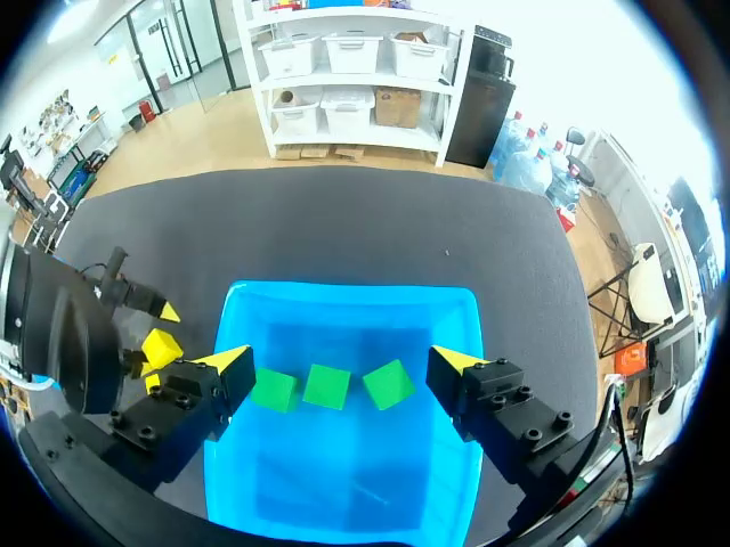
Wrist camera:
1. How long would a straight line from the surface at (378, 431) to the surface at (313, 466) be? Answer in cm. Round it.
6 cm
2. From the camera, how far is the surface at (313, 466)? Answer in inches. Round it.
6 in
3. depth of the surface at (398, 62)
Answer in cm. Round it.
85 cm
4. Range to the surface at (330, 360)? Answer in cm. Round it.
19 cm
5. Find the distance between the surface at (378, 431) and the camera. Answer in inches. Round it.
6 in
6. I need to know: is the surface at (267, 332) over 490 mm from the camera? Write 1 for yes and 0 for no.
0
